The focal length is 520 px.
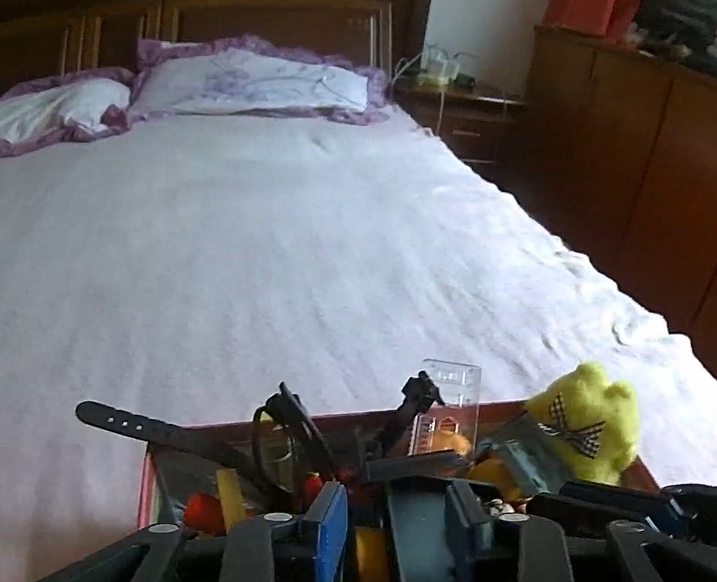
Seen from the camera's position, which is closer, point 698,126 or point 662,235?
point 698,126

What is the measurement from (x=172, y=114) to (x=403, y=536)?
1357mm

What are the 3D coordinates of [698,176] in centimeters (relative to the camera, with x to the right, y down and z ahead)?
(91.3, -35.1, 119.8)

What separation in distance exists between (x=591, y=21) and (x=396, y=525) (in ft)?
6.407

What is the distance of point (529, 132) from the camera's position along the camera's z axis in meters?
1.933

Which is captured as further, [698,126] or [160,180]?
[698,126]

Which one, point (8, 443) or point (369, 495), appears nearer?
point (369, 495)

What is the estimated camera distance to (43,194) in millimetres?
812

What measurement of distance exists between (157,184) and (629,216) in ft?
4.381

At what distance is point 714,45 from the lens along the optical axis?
1.247 m

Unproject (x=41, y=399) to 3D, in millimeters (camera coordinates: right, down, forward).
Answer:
(-277, 82, 387)

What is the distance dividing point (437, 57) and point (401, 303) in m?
1.413

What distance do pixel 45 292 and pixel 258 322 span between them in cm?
27.2

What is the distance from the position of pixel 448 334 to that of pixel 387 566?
355 mm

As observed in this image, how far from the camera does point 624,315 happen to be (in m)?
0.595

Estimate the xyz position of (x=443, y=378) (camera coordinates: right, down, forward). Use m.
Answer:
(0.049, 0.050, 0.300)

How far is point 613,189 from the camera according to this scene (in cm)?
153.5

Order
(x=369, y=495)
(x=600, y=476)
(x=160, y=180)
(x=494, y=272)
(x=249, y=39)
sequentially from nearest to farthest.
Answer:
(x=369, y=495) < (x=600, y=476) < (x=494, y=272) < (x=160, y=180) < (x=249, y=39)

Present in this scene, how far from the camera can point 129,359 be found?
1.464 ft

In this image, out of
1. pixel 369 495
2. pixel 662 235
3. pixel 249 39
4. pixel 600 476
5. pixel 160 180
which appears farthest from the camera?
pixel 249 39

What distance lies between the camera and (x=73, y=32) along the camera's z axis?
4.478ft

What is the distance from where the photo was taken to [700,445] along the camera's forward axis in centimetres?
39.8

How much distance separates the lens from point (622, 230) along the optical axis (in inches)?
58.98
